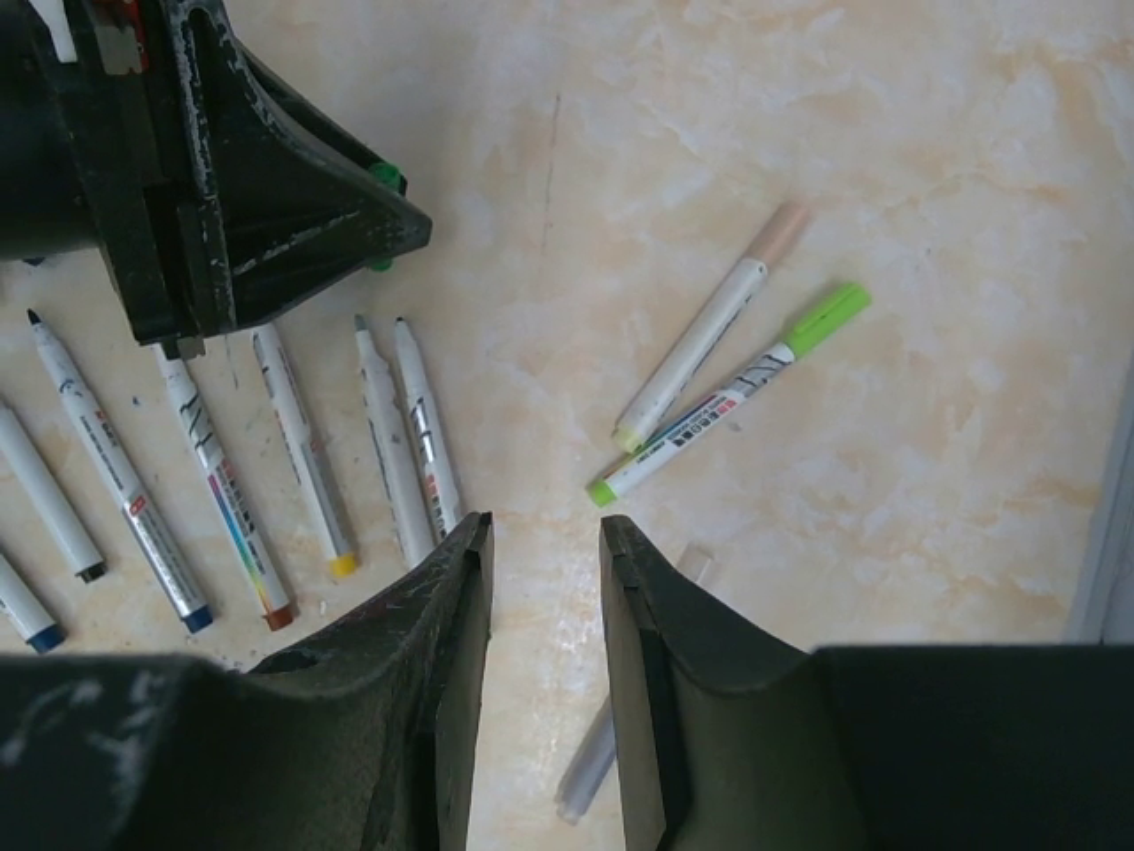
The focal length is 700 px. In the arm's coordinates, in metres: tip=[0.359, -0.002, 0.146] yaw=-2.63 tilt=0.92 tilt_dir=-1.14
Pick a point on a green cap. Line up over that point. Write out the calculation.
Green cap: pixel (847, 300)
Going straight down, the gripper lands at: (519, 497)
Offset right in the image ≈ 0.131 m
Offset up in the image ≈ 0.080 m
Image right, in the arm's axes = (cos(yaw), sin(yaw)) = (cos(-2.63), sin(-2.63)) = (-0.872, -0.490)
Image up, in the arm's axes = (-sin(yaw), cos(yaw)) = (0.490, -0.872)
Move = offset right * image right + offset up * image up = 0.131 * (-0.872, -0.490) + 0.080 * (0.490, -0.872) = (-0.075, -0.134) m
New position = tip + move = (0.359, -0.002) + (-0.075, -0.134) = (0.284, -0.136) m
Length of the move = sqrt((-0.075)^2 + (-0.134)^2) = 0.154 m
Already lined up (within 0.02 m)? 0.154 >= 0.02, so no
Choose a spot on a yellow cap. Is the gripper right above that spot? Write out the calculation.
Yellow cap: pixel (344, 566)
Going straight down, the gripper lands at: (519, 497)
Offset right in the image ≈ -0.068 m
Offset up in the image ≈ -0.026 m
Image right, in the arm's axes = (cos(yaw), sin(yaw)) = (cos(-2.63), sin(-2.63)) = (-0.872, -0.490)
Image up, in the arm's axes = (-sin(yaw), cos(yaw)) = (0.490, -0.872)
Move = offset right * image right + offset up * image up = -0.068 * (-0.872, -0.490) + (-0.026) * (0.490, -0.872) = (0.047, 0.056) m
New position = tip + move = (0.359, -0.002) + (0.047, 0.056) = (0.406, 0.054) m
Length of the move = sqrt(0.047^2 + 0.056^2) = 0.073 m
Lined up (within 0.02 m)? 0.073 >= 0.02, so no
